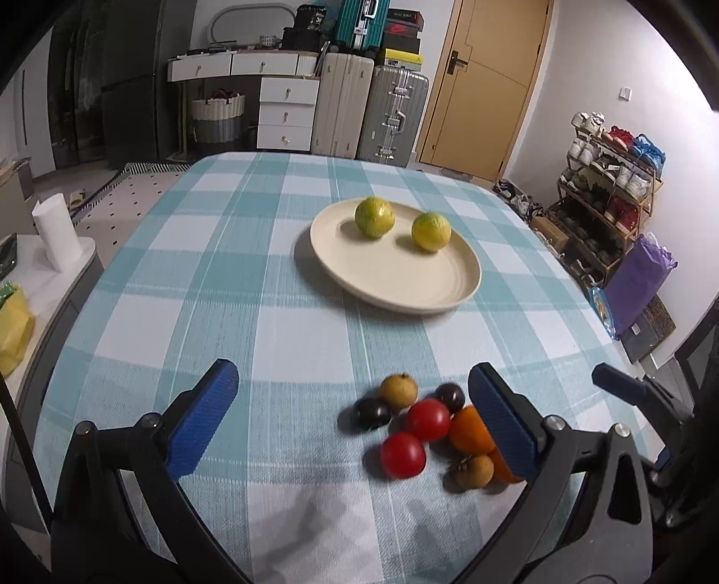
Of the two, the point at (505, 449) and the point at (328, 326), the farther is the point at (328, 326).
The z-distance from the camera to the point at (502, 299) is 314 millimetres.
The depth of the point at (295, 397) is 185 millimetres.
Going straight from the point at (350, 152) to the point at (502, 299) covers 1596 millimetres.
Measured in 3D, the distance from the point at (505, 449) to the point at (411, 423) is 102 millimetres.
